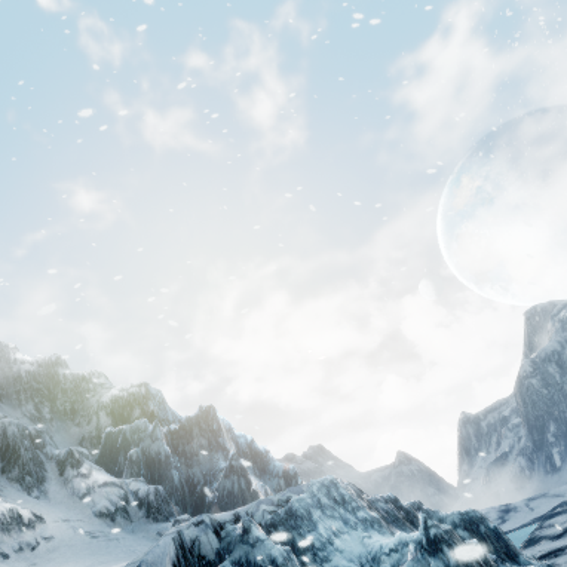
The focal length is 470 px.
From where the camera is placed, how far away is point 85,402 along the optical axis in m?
33.6

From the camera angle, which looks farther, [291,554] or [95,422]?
[95,422]

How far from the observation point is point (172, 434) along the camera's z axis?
28.5 metres

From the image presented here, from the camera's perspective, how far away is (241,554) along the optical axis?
921 centimetres

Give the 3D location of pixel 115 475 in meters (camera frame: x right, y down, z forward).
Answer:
(-9.60, 11.04, 25.96)

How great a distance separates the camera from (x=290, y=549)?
924 cm

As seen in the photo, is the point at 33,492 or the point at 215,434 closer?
the point at 33,492

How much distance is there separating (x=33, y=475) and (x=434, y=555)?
20930 mm

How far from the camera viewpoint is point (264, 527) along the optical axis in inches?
416

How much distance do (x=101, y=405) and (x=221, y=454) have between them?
9.60 m

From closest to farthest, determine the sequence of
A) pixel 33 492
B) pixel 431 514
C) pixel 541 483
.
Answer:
pixel 431 514 < pixel 33 492 < pixel 541 483

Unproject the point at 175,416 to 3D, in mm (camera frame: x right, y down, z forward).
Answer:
(-7457, 9314, 31907)

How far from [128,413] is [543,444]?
72392 millimetres

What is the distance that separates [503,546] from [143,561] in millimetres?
8660

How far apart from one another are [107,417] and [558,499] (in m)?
50.3

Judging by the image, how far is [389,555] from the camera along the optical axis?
30.1 ft

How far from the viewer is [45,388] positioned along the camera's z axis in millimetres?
33910

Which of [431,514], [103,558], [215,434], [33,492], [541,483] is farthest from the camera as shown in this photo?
[541,483]

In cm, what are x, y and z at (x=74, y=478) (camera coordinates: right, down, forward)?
(-1054, 994, 2299)

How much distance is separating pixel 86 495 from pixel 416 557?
61.3ft

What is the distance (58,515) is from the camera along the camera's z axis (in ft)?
62.8

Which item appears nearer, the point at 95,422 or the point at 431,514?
the point at 431,514

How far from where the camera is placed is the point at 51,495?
70.7 ft
